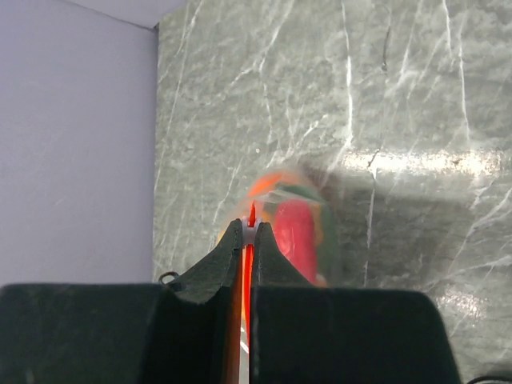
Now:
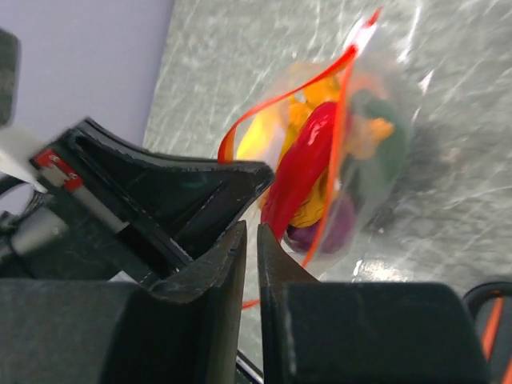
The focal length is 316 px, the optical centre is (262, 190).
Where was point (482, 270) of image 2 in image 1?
[476, 358]
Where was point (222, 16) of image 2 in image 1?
[193, 120]
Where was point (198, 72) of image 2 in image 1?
[184, 172]
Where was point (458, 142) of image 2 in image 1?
[417, 223]
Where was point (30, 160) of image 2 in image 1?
moved
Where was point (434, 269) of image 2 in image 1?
hidden
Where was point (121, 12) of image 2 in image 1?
[111, 133]
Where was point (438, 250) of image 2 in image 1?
hidden
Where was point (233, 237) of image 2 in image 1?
on the gripper
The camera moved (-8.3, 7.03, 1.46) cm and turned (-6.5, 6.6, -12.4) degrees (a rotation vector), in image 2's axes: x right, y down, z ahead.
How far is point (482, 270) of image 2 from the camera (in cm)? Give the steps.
Match in image 1: (476, 358)
Lens distortion: small
Without the rotation = (476, 358) rotated by (6.5, -6.6, 12.4) degrees = (385, 339)
Disparity in x = 385 - 482 = -97 px
Pixels from centre = 385 - 262 = 123 px
Depth = (focal length × move right - pixels from centre × move ahead) / disparity = (316 × (-8.3) - 123 × 1.46) / (-97) = (-2622.8 - 179.58) / (-97) = -2802.38 / (-97) = 28.9 cm
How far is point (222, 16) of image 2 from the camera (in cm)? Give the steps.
Match in image 1: (193, 120)
Lens distortion: small
Without the rotation = (193, 120) rotated by (6.5, -6.6, 12.4) degrees = (173, 60)
Disparity in x = 173 - 222 = -49 px
Pixels from centre = 173 - 262 = -89 px
Depth = (focal length × move right - pixels from centre × move ahead) / disparity = (316 × (-8.3) - (-89) × 1.46) / (-49) = (-2622.8 - (-129.94)) / (-49) = -2492.86 / (-49) = 50.9 cm
